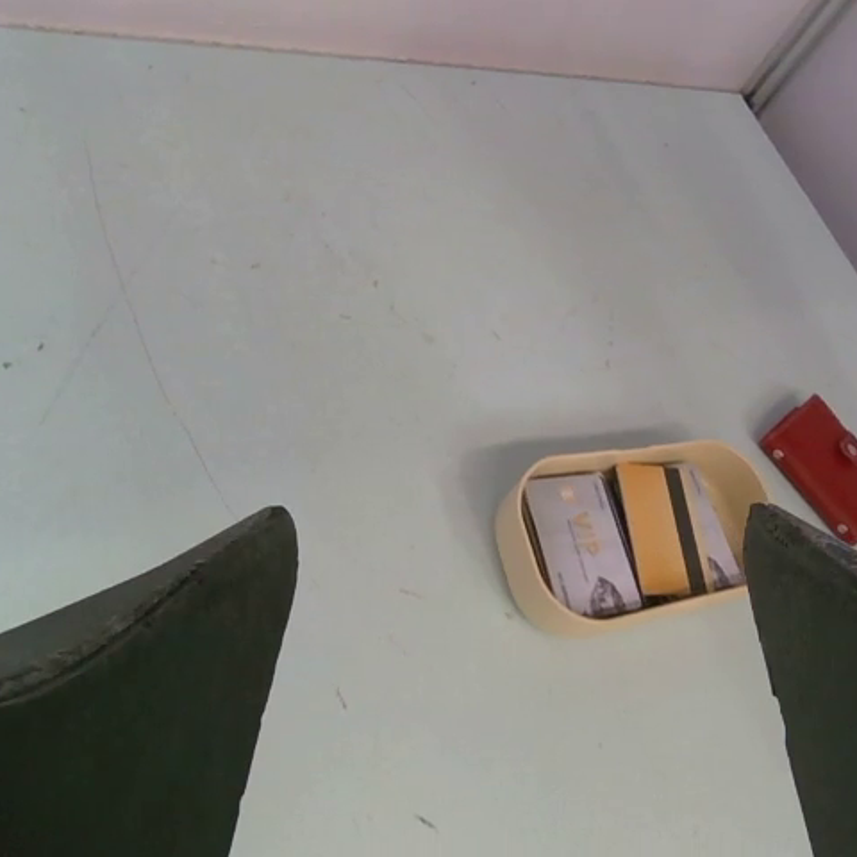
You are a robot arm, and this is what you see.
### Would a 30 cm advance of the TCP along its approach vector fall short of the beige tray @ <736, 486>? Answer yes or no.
No.

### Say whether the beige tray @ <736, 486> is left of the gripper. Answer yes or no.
No.

